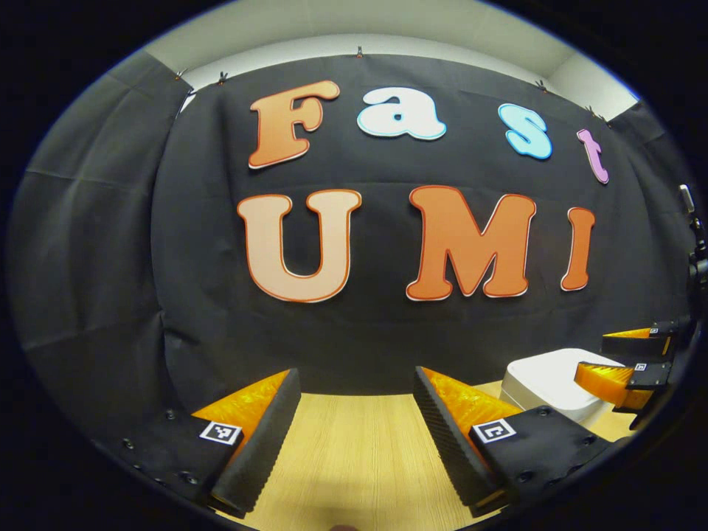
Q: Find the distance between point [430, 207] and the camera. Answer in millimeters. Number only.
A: 555
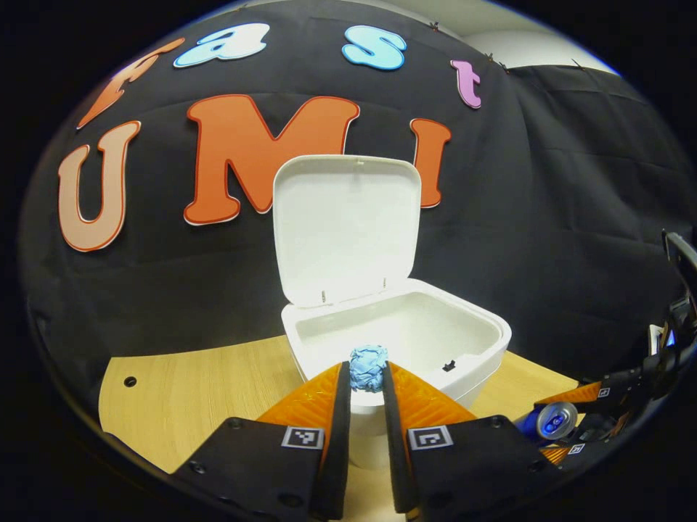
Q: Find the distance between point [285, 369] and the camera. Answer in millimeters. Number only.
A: 542
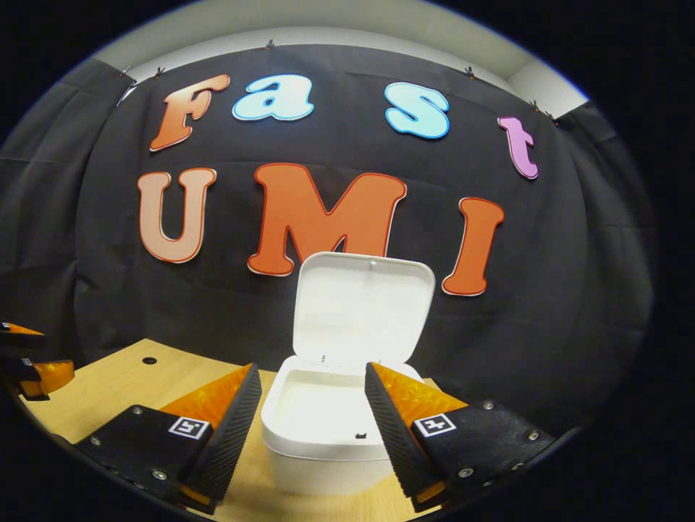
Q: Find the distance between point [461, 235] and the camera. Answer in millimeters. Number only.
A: 525
